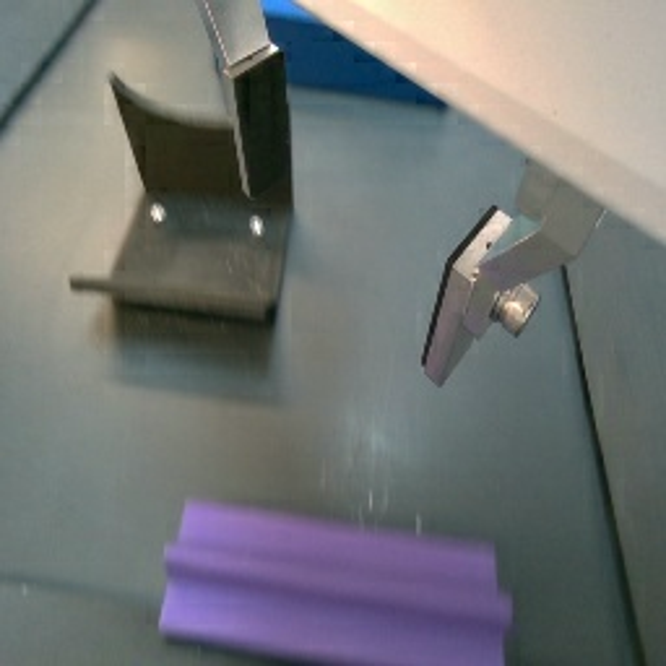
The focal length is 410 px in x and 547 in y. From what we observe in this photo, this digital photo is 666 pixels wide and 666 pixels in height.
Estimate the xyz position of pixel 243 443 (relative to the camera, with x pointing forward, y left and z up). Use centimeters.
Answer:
(24.1, 4.9, -4.9)

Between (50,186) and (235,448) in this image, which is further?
(50,186)

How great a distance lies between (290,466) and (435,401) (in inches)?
3.77

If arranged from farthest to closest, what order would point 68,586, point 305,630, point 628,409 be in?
1. point 628,409
2. point 68,586
3. point 305,630

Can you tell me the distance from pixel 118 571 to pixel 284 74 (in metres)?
0.199

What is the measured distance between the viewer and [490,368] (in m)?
0.267

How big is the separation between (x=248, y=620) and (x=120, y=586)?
0.253ft

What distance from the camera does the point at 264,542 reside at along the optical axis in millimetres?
192

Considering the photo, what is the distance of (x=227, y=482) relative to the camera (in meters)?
0.231

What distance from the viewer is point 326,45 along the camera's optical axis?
1.204 ft

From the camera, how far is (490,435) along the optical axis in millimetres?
247

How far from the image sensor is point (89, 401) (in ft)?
0.820

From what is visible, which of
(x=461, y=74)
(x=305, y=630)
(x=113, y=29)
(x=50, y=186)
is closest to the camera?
(x=461, y=74)

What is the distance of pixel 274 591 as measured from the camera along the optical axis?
0.583ft

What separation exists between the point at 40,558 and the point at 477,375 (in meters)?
0.263

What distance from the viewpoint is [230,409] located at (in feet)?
0.820

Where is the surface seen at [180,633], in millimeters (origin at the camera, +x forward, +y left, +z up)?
(176, 63, -99)

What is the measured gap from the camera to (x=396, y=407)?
254 mm

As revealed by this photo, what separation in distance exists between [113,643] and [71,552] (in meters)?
0.055

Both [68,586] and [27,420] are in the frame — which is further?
[27,420]

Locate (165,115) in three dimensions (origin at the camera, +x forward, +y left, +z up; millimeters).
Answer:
(277, 110, 112)

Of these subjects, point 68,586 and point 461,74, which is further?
point 68,586

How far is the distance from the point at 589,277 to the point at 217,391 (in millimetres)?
259
